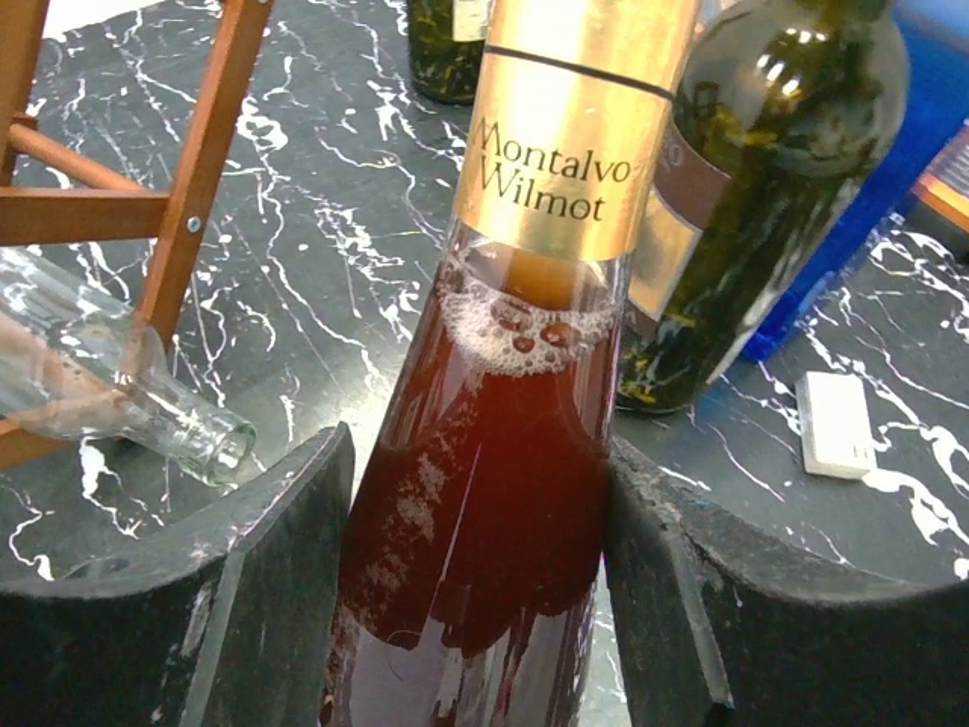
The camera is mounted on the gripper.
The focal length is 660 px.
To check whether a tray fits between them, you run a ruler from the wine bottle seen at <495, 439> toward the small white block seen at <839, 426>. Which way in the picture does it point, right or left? Right
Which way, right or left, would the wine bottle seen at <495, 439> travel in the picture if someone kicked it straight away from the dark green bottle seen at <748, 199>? Left
